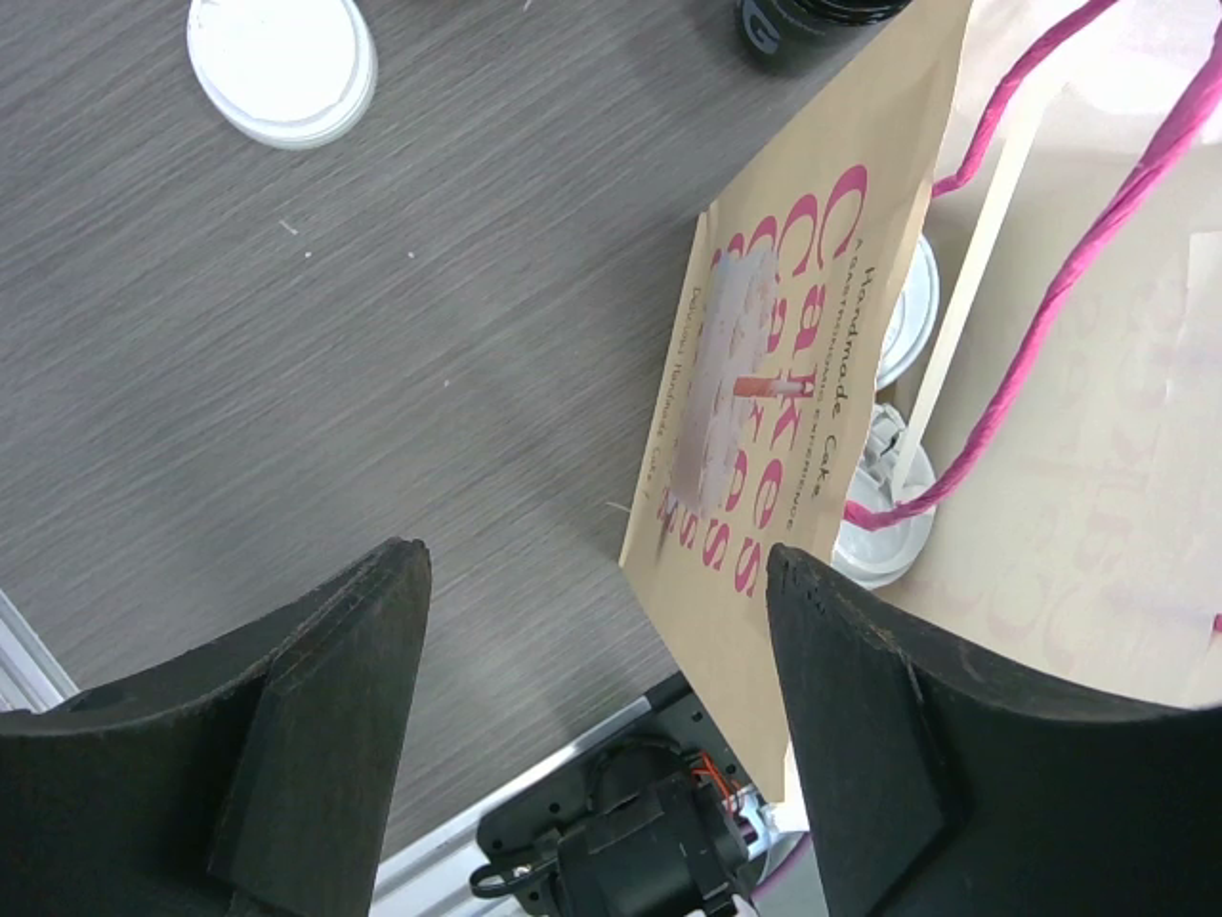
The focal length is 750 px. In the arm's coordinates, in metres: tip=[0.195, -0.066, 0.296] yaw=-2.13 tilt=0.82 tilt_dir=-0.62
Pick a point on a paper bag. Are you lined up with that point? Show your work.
Paper bag: pixel (804, 247)
Going straight down, the gripper lands at: (566, 463)
Error right in the image ≈ 0.073 m
Error up in the image ≈ 0.082 m
Image right, in the arm's axes = (cos(yaw), sin(yaw)) = (cos(-2.13), sin(-2.13)) = (-0.531, -0.848)
Image up, in the arm's axes = (-sin(yaw), cos(yaw)) = (0.848, -0.531)
Move = error right * image right + error up * image up = 0.073 * (-0.531, -0.848) + 0.082 * (0.848, -0.531) = (0.031, -0.105) m
Target = tip + move = (0.195, -0.066) + (0.031, -0.105) = (0.226, -0.171) m
Distance to move = sqrt(0.031^2 + (-0.105)^2) = 0.109 m
Lined up (within 0.02 m)? 0.109 >= 0.02, so no
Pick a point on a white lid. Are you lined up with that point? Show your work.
White lid: pixel (913, 316)
Going straight down, the gripper lands at: (566, 463)
Error right in the image ≈ 0.142 m
Error up in the image ≈ 0.069 m
Image right, in the arm's axes = (cos(yaw), sin(yaw)) = (cos(-2.13), sin(-2.13)) = (-0.531, -0.848)
Image up, in the arm's axes = (-sin(yaw), cos(yaw)) = (0.848, -0.531)
Move = error right * image right + error up * image up = 0.142 * (-0.531, -0.848) + 0.069 * (0.848, -0.531) = (-0.017, -0.157) m
Target = tip + move = (0.195, -0.066) + (-0.017, -0.157) = (0.178, -0.223) m
Distance to move = sqrt((-0.017)^2 + (-0.157)^2) = 0.158 m
Lined up (within 0.02 m)? 0.158 >= 0.02, so no
